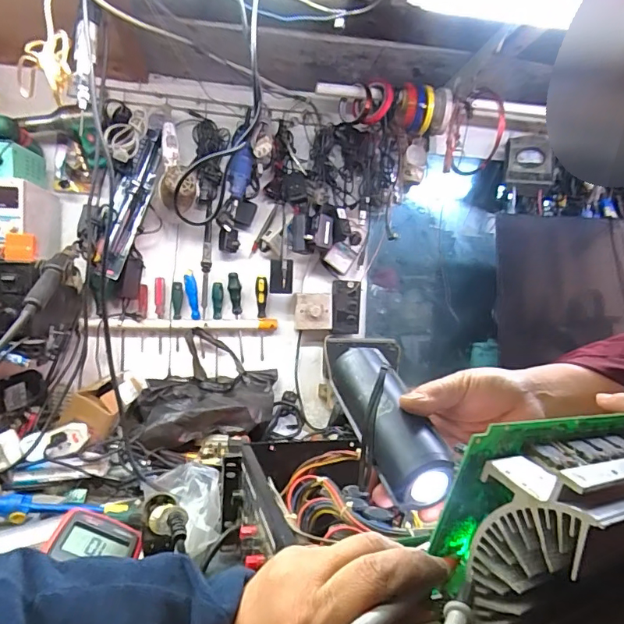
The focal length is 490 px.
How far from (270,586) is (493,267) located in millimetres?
1215

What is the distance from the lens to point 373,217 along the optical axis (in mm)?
1232

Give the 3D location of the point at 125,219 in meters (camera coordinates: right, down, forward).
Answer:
(-0.419, -0.207, 1.091)

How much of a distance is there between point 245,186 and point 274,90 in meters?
0.251

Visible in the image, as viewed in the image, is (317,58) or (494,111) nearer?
(317,58)

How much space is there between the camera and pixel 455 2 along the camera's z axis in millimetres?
607

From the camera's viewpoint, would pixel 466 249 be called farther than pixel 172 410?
Yes

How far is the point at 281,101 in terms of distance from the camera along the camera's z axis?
3.854ft

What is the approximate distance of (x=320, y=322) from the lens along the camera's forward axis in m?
1.176

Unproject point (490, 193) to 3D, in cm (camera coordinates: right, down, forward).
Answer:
(48.7, -32.5, 132.8)

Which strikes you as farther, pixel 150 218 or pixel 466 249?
pixel 466 249

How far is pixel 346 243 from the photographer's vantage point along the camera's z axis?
46.69 inches

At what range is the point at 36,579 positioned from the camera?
28.3 centimetres

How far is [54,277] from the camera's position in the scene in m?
0.832

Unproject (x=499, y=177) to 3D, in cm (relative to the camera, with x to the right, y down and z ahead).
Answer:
(49.6, -35.6, 128.6)

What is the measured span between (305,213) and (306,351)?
1.106 ft

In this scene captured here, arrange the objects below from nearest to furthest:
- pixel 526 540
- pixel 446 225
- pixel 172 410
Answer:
pixel 526 540 < pixel 172 410 < pixel 446 225

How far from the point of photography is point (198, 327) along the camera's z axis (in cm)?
114.2

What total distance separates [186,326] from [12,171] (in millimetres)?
462

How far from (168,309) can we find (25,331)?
34.3cm

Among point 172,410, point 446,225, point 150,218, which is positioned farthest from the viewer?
point 446,225

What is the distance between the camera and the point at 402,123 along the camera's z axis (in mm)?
1133

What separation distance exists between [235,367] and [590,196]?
975mm
